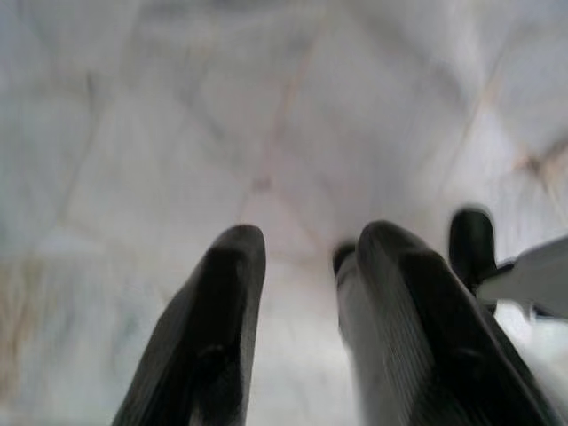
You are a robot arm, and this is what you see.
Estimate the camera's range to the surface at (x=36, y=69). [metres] About 0.853 metres from the camera.
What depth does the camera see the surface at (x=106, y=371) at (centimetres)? The depth is 69.3 centimetres.
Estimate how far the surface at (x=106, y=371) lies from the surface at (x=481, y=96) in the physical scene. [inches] Roughly 34.0 inches.
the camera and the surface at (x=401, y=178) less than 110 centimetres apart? Yes.
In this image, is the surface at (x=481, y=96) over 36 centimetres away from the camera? Yes.
